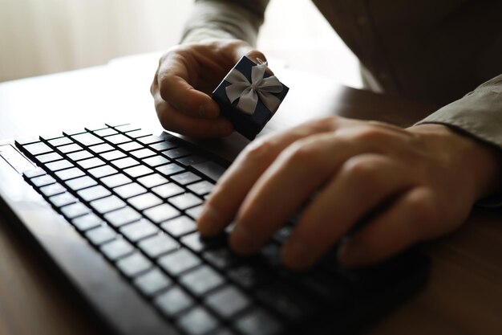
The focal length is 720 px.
Would you mind estimating how wide the small gift box near (249, 96) is (centimetres)? Round it.
Answer: 5
With the gripper opened to 2cm, will the silver ribbon bow fit between the fingers?
Answer: Nope.
Give your best guess for how wide the dark blue gift box near (240, 116) is. Give it in centimetres. Round it.
Answer: 5
